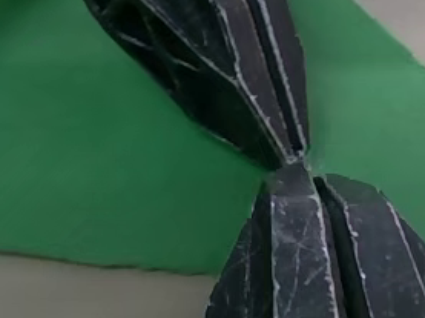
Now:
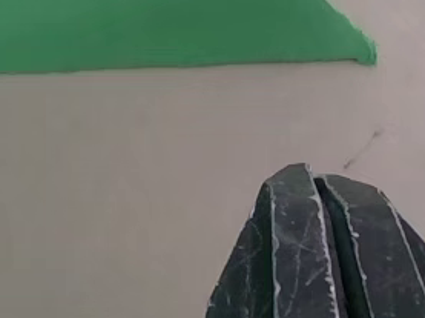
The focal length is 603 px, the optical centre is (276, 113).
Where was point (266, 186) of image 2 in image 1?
on the gripper
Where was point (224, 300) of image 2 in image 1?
on the gripper
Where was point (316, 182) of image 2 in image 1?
on the gripper
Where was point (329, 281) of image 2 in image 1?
on the gripper
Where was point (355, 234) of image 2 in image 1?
on the gripper
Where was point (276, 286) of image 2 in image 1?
on the gripper
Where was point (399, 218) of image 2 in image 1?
on the gripper
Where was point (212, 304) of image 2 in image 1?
on the gripper
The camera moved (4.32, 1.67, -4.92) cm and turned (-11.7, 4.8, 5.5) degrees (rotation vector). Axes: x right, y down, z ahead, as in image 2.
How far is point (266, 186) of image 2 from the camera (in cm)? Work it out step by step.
Same point in image 1: it moves with the camera, so can't triangulate
Depth ≈ 8.3 cm
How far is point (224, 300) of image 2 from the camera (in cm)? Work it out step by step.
Same point in image 1: it moves with the camera, so can't triangulate
Depth ≈ 6.5 cm
